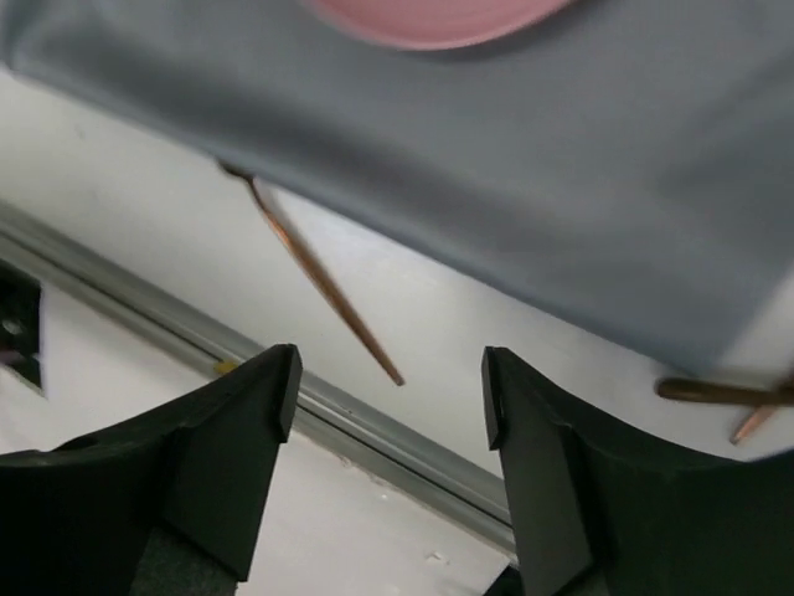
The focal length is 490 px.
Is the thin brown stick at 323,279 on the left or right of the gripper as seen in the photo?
left

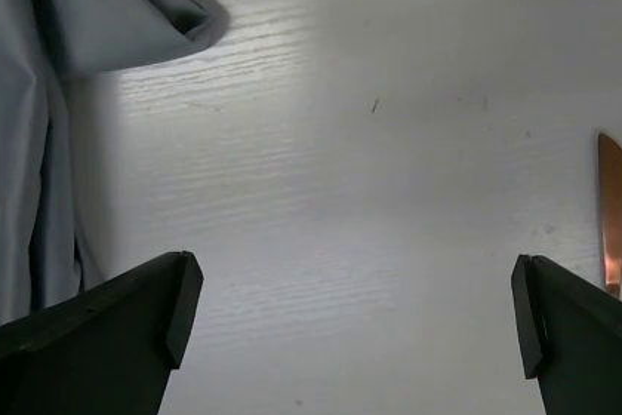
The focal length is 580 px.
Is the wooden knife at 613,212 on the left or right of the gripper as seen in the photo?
right

